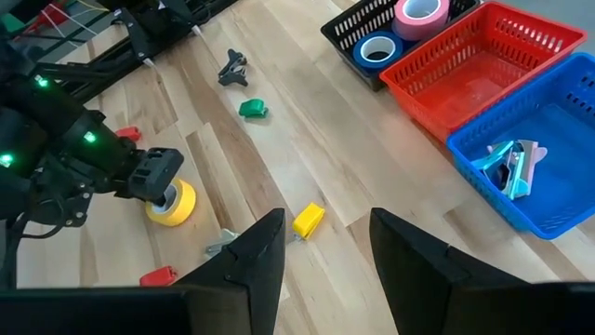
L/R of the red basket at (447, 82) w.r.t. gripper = Right
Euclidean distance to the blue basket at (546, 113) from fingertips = 33 centimeters
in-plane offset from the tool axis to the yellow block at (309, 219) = 0 centimeters left, 11 centimeters down
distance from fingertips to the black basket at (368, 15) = 38 centimeters
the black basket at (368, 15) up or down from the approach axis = Up
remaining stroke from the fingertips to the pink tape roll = 32 centimeters
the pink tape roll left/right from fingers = 14 centimeters right
